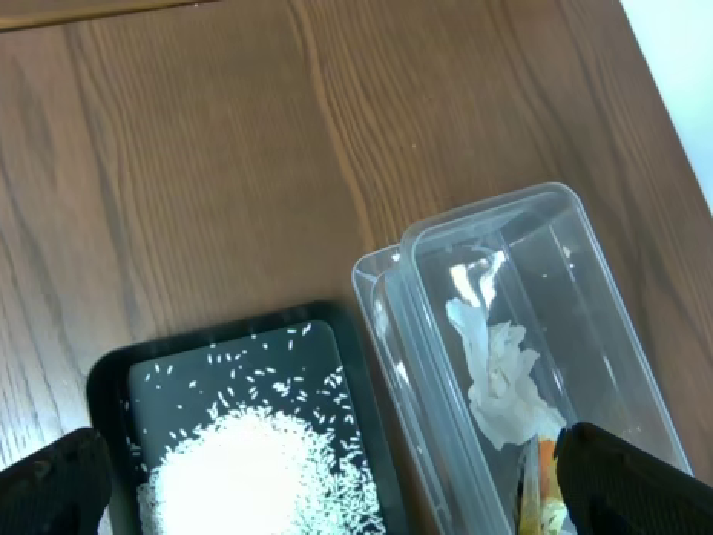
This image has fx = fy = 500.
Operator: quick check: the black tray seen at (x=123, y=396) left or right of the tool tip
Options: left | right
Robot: left
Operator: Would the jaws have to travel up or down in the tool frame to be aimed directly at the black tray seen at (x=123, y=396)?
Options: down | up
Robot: down
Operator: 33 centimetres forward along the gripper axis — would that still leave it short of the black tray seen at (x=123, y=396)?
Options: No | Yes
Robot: No
